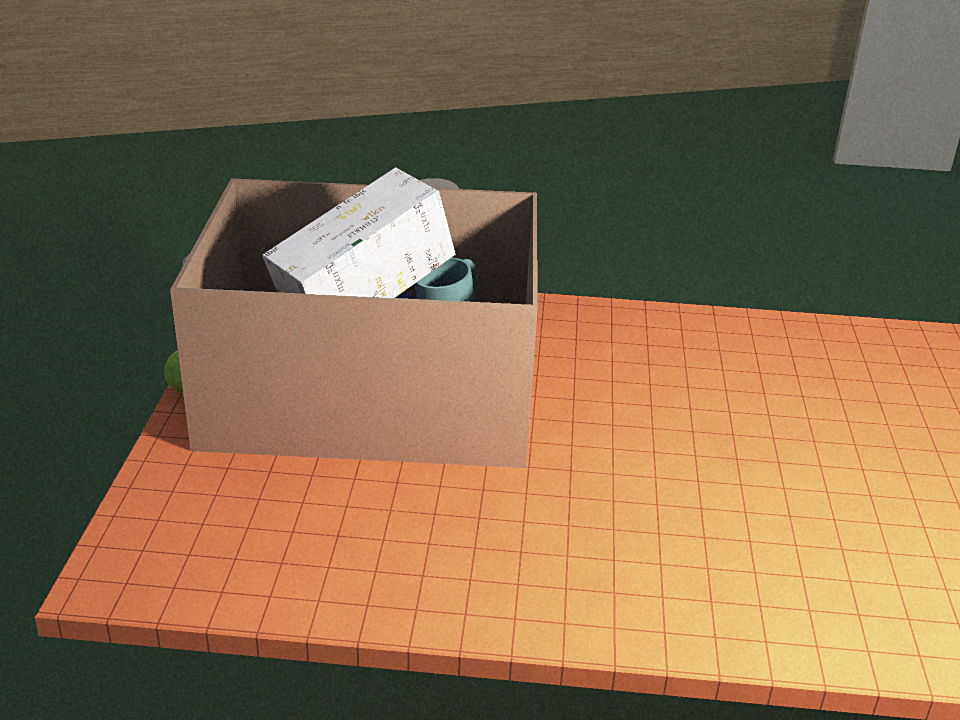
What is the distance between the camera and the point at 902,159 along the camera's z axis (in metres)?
4.043

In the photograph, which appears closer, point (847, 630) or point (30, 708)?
point (847, 630)

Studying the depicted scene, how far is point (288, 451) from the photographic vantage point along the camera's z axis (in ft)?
4.483

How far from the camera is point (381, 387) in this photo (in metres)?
1.312

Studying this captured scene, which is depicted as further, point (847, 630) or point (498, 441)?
point (498, 441)

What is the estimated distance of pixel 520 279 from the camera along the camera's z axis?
61.60 inches

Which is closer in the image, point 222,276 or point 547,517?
point 547,517

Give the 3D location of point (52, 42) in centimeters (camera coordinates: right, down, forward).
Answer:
(-143.3, -106.5, 386.2)

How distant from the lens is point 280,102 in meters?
4.199

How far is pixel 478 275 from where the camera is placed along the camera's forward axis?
1.564 meters

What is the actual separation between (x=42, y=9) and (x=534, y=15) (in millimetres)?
1728

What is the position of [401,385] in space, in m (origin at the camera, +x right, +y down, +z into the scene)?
(-0.089, 0.029, 1.309)

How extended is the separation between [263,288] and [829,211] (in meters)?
2.613

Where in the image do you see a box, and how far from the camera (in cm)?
[367, 243], 129.3 cm

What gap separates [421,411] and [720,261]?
2255 millimetres

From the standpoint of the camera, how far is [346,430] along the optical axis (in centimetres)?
134.6

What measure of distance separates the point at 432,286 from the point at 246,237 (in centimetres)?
28.9

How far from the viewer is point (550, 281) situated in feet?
10.742
